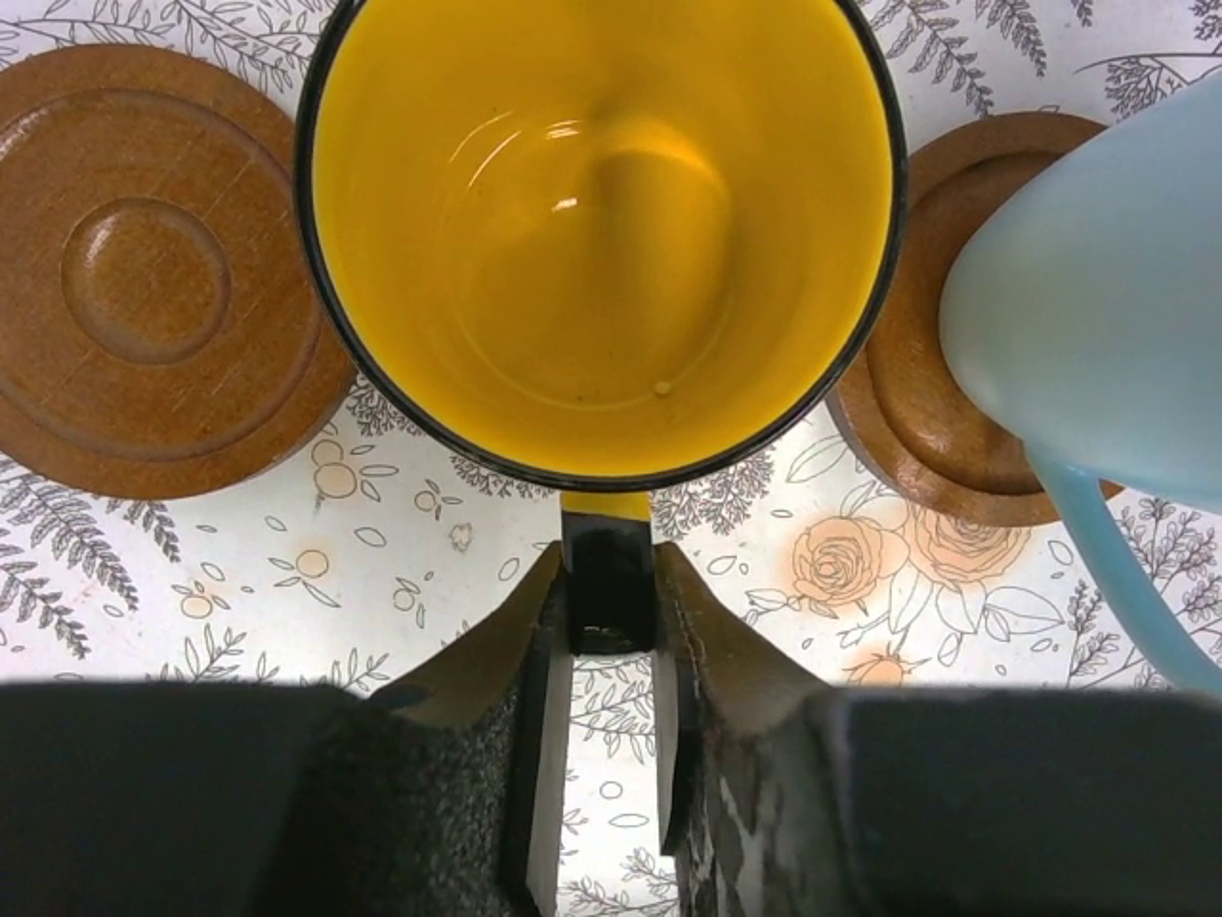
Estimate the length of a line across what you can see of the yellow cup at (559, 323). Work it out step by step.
Actual size ≈ 7.8 cm
Opposite edges: (337, 323), (869, 323)
Apparent size = 869 - 337 = 532 px
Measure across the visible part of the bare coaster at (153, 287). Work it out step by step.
Actual size ≈ 10.6 cm
Opposite edges: (176, 54), (176, 495)
Apparent size = 495 - 54 = 441 px
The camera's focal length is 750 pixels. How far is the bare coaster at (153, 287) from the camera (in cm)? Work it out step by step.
Distance from the camera = focal length * actual size / apparent size = 750 * 10.6 / 441 = 18.0 cm
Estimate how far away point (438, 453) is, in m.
0.202
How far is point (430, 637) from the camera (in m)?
0.208
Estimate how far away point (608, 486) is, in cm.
11.3
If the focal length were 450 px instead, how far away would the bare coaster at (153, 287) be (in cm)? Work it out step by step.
Distance from the camera = focal length * actual size / apparent size = 450 * 10.6 / 441 = 10.8 cm
